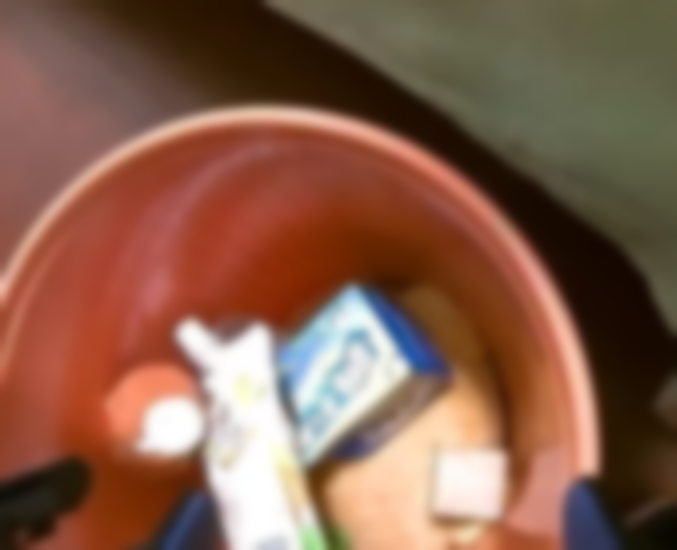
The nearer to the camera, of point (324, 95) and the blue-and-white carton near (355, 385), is the blue-and-white carton near (355, 385).
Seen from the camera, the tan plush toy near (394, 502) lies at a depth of 25.9 cm.
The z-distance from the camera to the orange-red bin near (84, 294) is 24.4 cm.
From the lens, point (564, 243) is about 41.5 cm away.
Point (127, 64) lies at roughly 55.8 cm from the camera.
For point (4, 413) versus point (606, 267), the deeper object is point (606, 267).
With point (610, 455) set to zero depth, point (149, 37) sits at 17.9 cm.
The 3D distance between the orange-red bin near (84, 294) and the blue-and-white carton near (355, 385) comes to 12.8 cm.
